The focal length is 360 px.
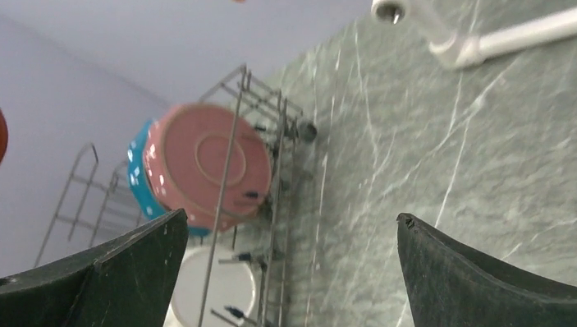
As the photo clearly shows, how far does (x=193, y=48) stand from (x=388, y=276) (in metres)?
0.65

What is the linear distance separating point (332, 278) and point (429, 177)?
0.572 ft

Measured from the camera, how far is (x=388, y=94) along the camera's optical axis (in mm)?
511

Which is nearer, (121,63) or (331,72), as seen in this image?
(331,72)

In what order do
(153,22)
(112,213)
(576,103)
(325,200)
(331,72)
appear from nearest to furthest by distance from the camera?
(576,103) → (325,200) → (331,72) → (153,22) → (112,213)

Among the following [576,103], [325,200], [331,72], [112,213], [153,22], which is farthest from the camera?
[112,213]

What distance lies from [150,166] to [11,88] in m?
0.57

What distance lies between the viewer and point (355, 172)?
0.49m

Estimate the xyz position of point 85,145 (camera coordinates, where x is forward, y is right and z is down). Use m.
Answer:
(0.869, -0.484, -0.043)

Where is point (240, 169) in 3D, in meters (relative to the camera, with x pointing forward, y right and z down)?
(0.519, -0.069, 0.009)

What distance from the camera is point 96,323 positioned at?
8.6 centimetres

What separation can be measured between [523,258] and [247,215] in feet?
1.09

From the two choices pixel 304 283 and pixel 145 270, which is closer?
pixel 145 270

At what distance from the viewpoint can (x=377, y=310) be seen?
1.250 ft

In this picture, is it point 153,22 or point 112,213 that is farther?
point 112,213

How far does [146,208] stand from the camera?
0.48 metres

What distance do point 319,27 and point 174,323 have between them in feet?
1.84

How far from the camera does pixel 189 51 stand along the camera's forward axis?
2.674 ft

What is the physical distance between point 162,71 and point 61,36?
22.7 centimetres

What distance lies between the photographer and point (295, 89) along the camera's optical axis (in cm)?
71.4

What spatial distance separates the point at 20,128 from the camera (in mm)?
789

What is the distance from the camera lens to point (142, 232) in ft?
0.38

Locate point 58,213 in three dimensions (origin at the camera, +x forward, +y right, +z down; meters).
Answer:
(0.792, -0.502, 0.109)
